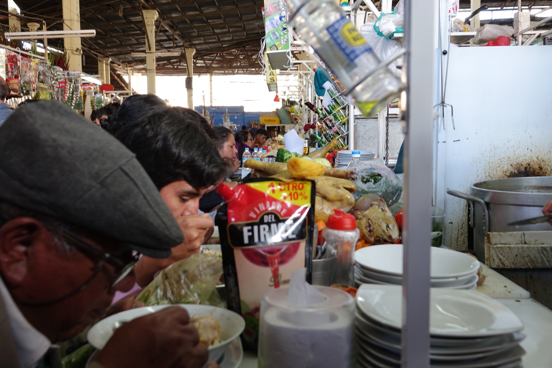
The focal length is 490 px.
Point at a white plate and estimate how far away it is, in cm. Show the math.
Pixel: (442, 311)
Edges: (356, 298), (521, 323)
Apparent span = √((521 − 356)² + (323 − 298)²) = 167 px
Physical span ≈ 22.0 cm
Distance from the camera = focal length × physical span / apparent span = 490 × 22.0 / 167 = 64.6 cm
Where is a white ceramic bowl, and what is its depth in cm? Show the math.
Pixel: (220, 314)
Edges: (92, 326), (244, 324)
Apparent span = √((244 − 92)² + (326 − 324)²) = 152 px
Physical span ≈ 21.0 cm
Distance from the camera = focal length × physical span / apparent span = 490 × 21.0 / 152 = 67.7 cm
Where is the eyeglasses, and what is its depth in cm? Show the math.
Pixel: (104, 257)
Edges: (54, 226), (132, 269)
Apparent span = √((132 − 54)² + (269 − 226)²) = 89 px
Physical span ≈ 10.6 cm
Distance from the camera = focal length × physical span / apparent span = 490 × 10.6 / 89 = 58.4 cm
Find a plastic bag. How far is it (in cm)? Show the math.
Pixel: (186, 283)
Edges: (136, 298), (221, 271)
Apparent span = √((221 − 136)² + (298 − 271)²) = 89 px
Physical span ≈ 14.6 cm
Distance from the camera = focal length × physical span / apparent span = 490 × 14.6 / 89 = 80.4 cm
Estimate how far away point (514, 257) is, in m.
1.119
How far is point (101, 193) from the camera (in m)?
0.527
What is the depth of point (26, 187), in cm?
52.1
